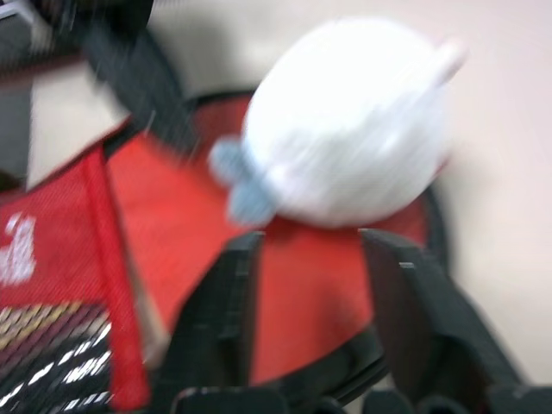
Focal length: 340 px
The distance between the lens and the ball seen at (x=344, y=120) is 11.6 cm.
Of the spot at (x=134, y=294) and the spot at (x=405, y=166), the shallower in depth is the spot at (x=405, y=166).
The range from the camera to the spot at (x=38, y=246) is 16.4 cm.
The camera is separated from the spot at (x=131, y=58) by 13.8 cm.
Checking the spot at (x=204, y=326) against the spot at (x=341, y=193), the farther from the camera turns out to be the spot at (x=341, y=193).
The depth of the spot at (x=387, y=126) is 11.7 cm.
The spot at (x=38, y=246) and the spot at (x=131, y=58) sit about 10.1 cm from each other.
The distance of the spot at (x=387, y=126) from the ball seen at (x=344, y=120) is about 1.5 cm.
